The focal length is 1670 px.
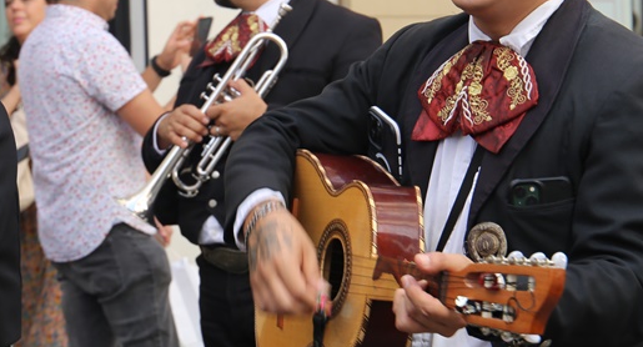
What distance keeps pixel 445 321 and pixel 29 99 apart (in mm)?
3986

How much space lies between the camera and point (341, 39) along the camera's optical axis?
5318 millimetres

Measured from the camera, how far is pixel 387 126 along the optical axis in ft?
10.8

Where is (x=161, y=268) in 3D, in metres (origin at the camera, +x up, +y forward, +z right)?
(-0.35, 6.19, -0.59)

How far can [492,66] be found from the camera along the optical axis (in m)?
3.07

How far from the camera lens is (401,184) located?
3228 mm

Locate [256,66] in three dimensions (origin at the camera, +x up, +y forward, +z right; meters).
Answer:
(0.34, 5.37, -0.21)

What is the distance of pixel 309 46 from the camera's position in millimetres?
5298

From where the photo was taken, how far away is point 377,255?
2884mm

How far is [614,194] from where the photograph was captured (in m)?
2.80

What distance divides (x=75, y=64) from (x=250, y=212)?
316 centimetres

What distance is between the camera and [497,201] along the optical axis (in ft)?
9.69

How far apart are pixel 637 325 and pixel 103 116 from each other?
3.77 metres

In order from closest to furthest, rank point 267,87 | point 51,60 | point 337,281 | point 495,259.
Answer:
point 495,259
point 337,281
point 267,87
point 51,60

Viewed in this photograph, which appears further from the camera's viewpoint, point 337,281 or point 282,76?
point 282,76

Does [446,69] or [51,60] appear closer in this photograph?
[446,69]

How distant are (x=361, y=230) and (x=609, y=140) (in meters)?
0.45

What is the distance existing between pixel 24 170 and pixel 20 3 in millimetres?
833

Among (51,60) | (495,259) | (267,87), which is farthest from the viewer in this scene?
(51,60)

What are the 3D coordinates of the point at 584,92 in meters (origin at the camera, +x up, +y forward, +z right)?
(0.14, 2.93, 0.46)

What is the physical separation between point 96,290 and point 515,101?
11.3 ft

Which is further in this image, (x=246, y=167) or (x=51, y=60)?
(x=51, y=60)

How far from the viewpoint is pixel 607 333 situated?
2.69 meters
